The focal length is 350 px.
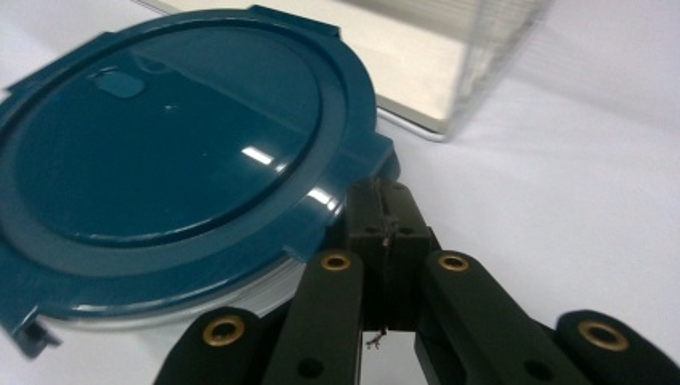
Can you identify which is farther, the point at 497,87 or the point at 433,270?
the point at 497,87

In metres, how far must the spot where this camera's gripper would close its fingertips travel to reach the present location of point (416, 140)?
0.10

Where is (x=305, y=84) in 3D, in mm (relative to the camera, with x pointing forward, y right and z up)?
(128, -12, 40)

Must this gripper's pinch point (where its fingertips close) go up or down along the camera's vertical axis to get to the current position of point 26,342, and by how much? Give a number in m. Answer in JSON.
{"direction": "down", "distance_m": 0.027}

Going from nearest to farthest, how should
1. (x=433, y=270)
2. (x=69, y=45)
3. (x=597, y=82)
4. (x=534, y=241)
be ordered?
(x=433, y=270) < (x=534, y=241) < (x=597, y=82) < (x=69, y=45)

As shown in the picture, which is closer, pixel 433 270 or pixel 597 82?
pixel 433 270

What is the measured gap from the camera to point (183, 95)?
0.12 meters

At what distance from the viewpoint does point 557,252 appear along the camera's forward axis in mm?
157

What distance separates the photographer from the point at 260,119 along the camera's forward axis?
0.369ft

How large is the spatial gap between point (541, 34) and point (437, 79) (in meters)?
0.10

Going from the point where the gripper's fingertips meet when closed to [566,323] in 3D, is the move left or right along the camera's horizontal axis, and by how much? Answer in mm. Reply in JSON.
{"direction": "right", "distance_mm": 29}

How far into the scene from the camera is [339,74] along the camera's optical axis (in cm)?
13.4

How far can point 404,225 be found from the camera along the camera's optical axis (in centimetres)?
7.9

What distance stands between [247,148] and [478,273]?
71 millimetres

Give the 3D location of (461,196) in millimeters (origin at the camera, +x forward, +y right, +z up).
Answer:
(178, 63, -2)

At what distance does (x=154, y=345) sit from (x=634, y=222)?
22.2cm

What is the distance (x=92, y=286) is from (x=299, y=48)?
0.12 metres

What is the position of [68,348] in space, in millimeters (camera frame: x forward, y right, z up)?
(147, -115, -66)

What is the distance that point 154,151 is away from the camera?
105 millimetres

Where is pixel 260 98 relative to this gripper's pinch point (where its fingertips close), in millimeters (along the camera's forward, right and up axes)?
(9, -36, 41)

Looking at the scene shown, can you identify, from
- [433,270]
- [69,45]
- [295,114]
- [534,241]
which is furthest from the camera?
[69,45]

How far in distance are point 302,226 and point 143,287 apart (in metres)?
0.04

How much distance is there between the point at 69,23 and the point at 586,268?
0.42m

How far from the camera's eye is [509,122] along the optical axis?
205 millimetres

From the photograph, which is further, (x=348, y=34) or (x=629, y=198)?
(x=348, y=34)

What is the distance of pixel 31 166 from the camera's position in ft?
0.35

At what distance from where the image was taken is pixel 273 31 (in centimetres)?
16.2
